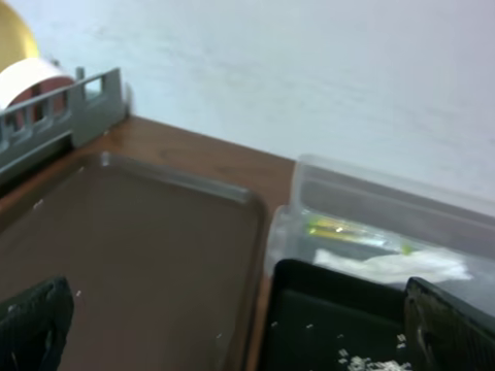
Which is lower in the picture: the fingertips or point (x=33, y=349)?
In the picture, point (x=33, y=349) appears lower than the fingertips.
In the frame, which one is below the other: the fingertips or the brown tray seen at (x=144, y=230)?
In the frame, the fingertips are below the brown tray seen at (x=144, y=230).
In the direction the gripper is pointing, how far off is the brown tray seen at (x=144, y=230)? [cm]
27.8 cm along the approach axis.
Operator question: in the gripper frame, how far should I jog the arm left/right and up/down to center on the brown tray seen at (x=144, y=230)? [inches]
Move 4.3 in to the left and 6.0 in down.
